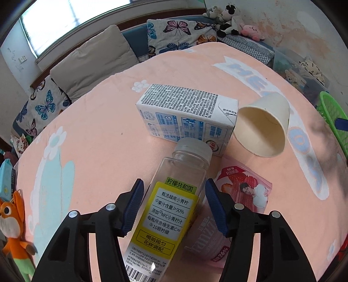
**I want to know how far the blanket near (x=97, y=130) is from the camera. (in cm) Return JSON.**
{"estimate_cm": 22.1}

**How far back from the lens is point (x=119, y=239) in cm? Return JSON.**
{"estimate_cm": 13.0}

**depth from camera for point (x=188, y=165)
(in cm) Return JSON.**
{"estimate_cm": 11.0}

**Pick the nearer of point (x=196, y=259) and point (x=226, y=52). Return JSON.**
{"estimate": "point (x=196, y=259)"}

**Judge whether point (x=226, y=182) lies more than 6 centimetres away from the camera. Return JSON.**
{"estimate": true}

